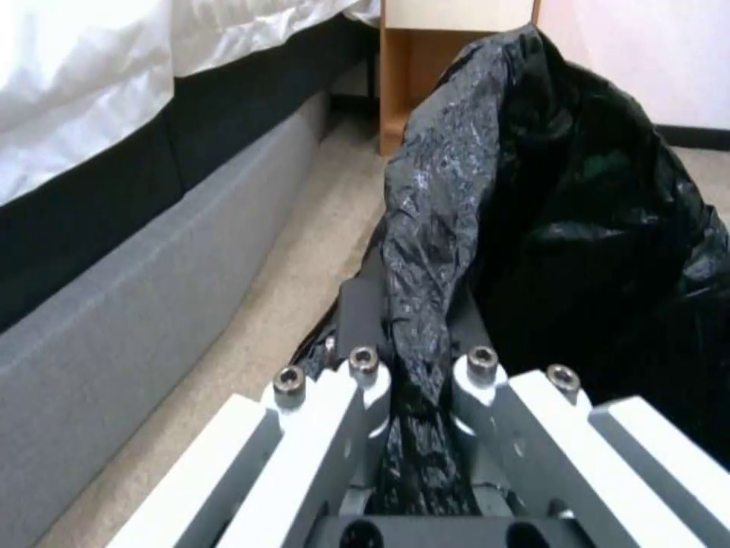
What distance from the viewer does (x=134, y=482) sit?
17.70 inches

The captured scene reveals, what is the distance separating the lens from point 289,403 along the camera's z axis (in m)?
0.09

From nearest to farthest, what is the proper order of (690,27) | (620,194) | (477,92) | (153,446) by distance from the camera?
(477,92), (620,194), (153,446), (690,27)

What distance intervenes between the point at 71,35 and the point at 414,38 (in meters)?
1.13

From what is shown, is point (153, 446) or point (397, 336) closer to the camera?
point (397, 336)

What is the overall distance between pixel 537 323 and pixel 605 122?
0.09m

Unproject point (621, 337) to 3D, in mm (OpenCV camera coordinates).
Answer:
(142, 28, 203)

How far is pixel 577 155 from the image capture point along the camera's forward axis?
0.531ft

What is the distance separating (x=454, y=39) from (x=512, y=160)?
119.7 centimetres

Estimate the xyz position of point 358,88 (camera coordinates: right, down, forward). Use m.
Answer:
(-0.023, -0.522, 1.413)

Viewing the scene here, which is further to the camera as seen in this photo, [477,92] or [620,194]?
[620,194]

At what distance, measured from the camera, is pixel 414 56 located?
128.2 centimetres

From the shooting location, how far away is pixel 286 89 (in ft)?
2.51

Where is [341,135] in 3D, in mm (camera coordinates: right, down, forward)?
(-77, -348, 1264)

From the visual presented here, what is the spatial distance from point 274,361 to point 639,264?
50.3 cm

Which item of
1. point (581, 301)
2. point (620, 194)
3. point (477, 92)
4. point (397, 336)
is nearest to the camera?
point (397, 336)

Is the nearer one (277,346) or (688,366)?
(688,366)

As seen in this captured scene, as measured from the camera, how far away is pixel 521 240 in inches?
7.23

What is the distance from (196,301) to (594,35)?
4.000 feet

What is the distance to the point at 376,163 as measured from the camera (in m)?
1.10

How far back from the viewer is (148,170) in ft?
1.55

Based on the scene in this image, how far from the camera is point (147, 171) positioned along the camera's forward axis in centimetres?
47.3

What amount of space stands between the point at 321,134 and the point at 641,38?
96.8cm
